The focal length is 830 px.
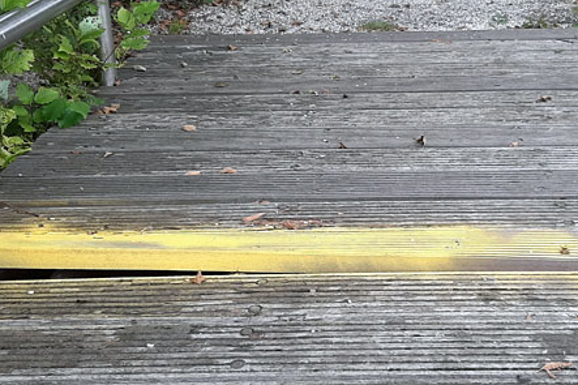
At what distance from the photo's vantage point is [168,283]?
227cm

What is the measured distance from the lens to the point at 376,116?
12.4ft

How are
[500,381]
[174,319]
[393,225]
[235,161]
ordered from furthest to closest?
1. [235,161]
2. [393,225]
3. [174,319]
4. [500,381]

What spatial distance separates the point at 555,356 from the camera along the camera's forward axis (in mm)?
1827

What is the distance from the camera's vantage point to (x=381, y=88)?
4.21 metres

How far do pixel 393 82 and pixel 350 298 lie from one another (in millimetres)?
2356

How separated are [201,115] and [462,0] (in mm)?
4027

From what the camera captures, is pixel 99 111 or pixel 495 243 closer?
pixel 495 243

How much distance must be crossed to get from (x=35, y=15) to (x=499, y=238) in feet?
6.61

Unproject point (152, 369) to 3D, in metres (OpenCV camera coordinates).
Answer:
(-0.30, 0.39, 1.91)

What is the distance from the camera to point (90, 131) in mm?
3752

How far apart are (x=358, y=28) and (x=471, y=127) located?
305 cm

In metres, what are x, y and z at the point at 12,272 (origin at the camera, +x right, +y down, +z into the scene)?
(-0.80, 0.23, 2.53)

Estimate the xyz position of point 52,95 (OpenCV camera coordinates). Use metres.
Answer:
(-1.03, -0.43, 3.73)

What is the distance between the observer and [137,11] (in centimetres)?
430

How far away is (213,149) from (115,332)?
1.49 m

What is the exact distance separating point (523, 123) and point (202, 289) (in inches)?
75.7

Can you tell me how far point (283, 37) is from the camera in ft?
17.6

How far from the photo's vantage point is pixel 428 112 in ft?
12.5

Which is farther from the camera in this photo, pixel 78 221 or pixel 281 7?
pixel 281 7

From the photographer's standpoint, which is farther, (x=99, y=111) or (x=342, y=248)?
(x=99, y=111)

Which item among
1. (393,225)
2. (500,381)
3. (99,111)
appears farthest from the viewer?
(99,111)

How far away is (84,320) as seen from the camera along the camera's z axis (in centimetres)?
212
